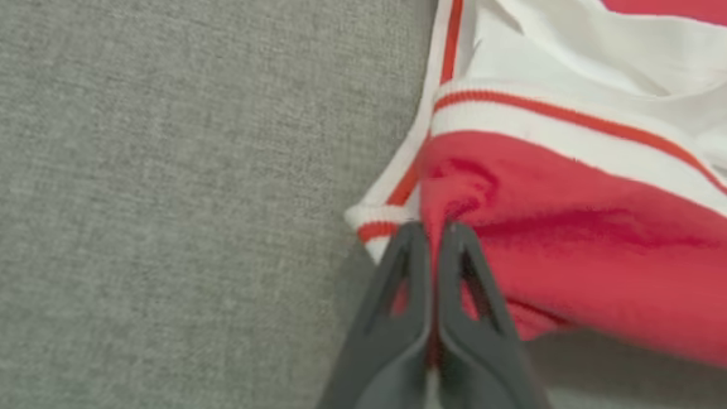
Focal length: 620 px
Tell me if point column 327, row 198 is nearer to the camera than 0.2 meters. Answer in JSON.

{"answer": true}

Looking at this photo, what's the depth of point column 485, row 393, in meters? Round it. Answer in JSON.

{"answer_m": 0.07}

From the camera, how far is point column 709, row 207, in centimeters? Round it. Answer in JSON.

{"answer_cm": 14}

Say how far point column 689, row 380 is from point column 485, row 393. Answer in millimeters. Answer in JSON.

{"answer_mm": 107}

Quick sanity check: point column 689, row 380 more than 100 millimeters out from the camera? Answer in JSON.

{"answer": true}

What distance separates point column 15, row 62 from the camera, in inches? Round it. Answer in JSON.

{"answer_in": 6}

